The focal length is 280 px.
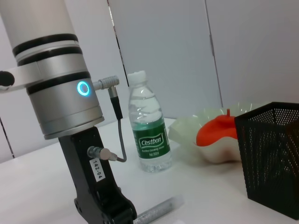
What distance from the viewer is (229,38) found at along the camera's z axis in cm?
59.0

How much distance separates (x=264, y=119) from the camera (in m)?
0.371

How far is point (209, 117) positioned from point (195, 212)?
283mm

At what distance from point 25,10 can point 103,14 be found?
2.273 ft

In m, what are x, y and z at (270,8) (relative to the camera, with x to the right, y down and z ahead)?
(0.206, -0.183, 0.501)

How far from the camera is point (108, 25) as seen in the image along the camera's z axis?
927mm

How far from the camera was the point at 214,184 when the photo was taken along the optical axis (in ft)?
1.380

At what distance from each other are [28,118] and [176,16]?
0.503 metres

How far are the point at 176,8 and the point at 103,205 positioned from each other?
0.535m

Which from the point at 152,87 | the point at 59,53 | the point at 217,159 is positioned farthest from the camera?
the point at 152,87

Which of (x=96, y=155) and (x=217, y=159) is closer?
(x=96, y=155)

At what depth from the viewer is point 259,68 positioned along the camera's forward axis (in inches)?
21.82

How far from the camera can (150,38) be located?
802 mm

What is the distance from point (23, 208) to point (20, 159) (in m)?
0.314

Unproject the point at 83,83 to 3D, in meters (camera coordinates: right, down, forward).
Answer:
(-0.069, -0.029, 0.281)

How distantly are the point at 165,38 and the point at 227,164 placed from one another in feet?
1.341

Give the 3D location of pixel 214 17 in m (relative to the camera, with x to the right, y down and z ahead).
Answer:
(0.131, -0.201, 0.606)

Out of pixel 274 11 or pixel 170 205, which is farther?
pixel 274 11

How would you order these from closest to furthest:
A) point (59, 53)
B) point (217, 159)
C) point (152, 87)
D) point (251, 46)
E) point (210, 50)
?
point (59, 53) → point (217, 159) → point (251, 46) → point (210, 50) → point (152, 87)

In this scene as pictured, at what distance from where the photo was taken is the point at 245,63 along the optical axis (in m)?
0.577

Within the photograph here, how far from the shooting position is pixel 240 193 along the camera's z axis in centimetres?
38.3

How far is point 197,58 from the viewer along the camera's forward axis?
2.233 feet
